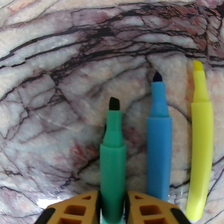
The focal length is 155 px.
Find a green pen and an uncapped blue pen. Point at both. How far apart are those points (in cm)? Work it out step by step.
Green pen: at (112, 150), depth ~ 7.9 cm
Uncapped blue pen: at (158, 145), depth ~ 8.0 cm
Difference in the image plane ~ 2.5 cm
Depth difference = 8.0 - 7.9 = 0.1 cm
Straight-line distance = sqrt(difference in the image plane**2 + depth difference**2) = sqrt(2.5**2 + 0.1**2) = 2.5 cm
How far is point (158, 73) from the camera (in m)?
0.09
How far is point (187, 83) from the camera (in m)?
0.09
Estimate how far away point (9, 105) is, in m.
0.09
